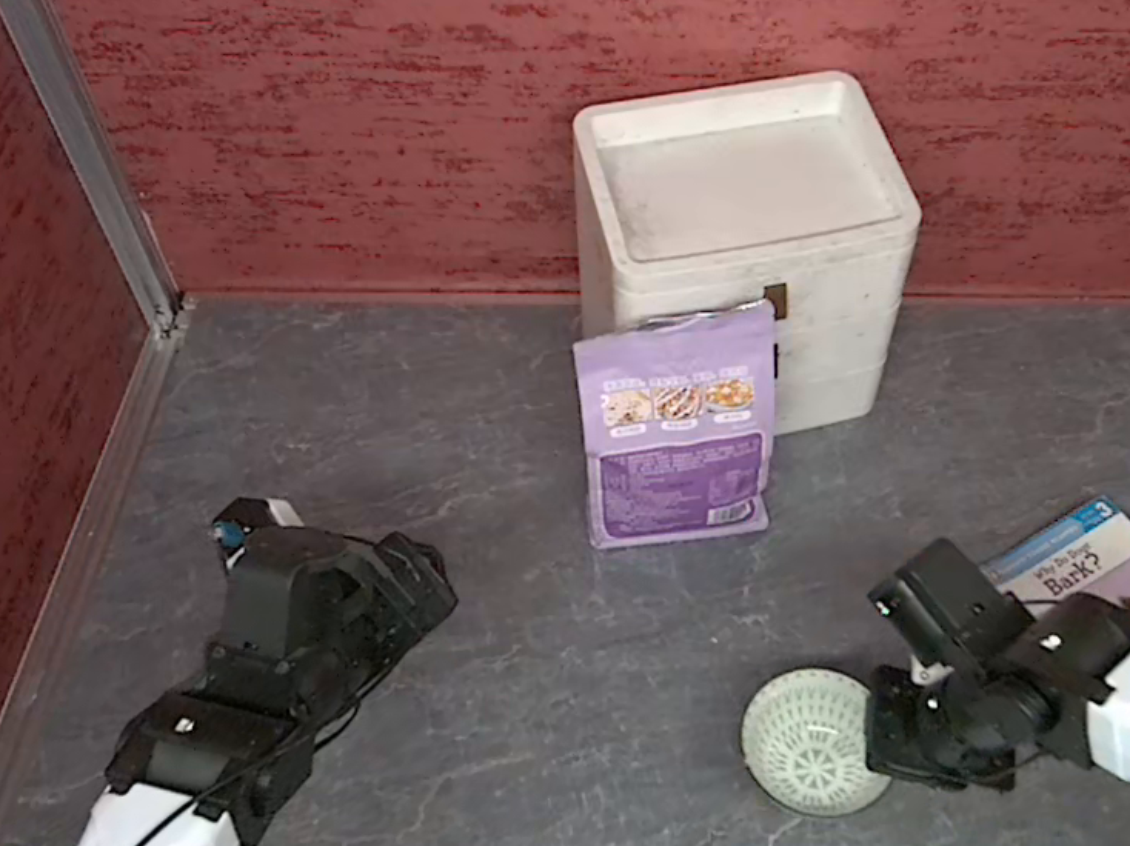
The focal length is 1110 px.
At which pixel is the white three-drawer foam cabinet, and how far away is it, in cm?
(802, 199), 98.9 cm
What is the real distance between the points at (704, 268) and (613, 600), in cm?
30.8
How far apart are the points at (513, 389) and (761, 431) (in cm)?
30.7
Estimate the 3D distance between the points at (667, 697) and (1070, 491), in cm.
44.9
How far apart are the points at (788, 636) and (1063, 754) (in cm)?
40.1
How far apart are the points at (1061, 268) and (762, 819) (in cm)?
69.9
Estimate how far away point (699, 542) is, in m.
1.04
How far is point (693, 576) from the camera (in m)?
1.02
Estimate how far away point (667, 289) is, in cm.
93.2
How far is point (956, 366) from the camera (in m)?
1.18
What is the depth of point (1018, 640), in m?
0.61
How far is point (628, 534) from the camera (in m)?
1.02
